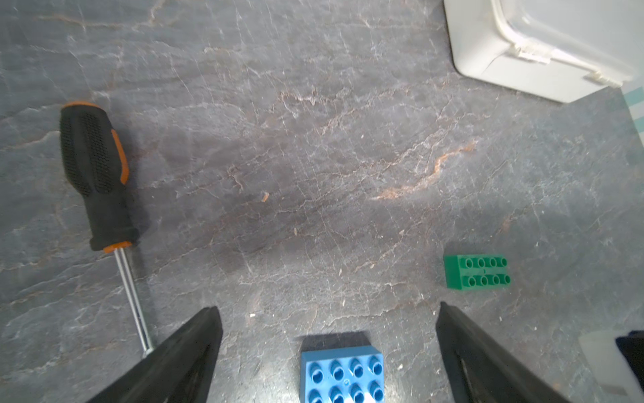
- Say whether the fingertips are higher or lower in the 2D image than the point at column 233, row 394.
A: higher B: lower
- A: higher
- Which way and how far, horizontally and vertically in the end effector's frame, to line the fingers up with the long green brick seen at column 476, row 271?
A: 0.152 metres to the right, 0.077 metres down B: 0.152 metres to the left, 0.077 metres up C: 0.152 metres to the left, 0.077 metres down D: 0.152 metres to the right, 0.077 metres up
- A: 0.152 metres to the right, 0.077 metres down
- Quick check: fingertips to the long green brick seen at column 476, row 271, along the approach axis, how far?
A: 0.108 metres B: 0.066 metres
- A: 0.108 metres
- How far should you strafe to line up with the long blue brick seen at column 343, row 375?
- 0.013 metres to the right
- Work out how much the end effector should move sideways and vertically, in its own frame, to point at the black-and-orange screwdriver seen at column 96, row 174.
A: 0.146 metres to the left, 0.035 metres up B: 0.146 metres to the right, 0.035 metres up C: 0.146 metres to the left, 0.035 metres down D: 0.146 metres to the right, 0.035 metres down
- A: 0.146 metres to the left, 0.035 metres up
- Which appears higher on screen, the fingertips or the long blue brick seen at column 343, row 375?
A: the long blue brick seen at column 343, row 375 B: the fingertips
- B: the fingertips
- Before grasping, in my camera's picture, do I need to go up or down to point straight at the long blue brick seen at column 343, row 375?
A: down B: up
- A: down
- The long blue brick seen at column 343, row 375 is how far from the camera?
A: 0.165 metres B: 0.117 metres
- A: 0.165 metres
